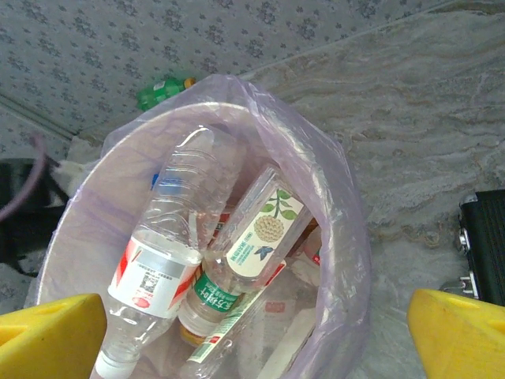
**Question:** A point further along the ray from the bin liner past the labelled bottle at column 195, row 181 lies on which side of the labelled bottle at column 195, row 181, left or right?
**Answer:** right

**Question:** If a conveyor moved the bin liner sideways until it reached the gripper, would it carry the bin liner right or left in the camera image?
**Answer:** right

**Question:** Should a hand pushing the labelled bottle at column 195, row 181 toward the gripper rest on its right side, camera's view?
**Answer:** no

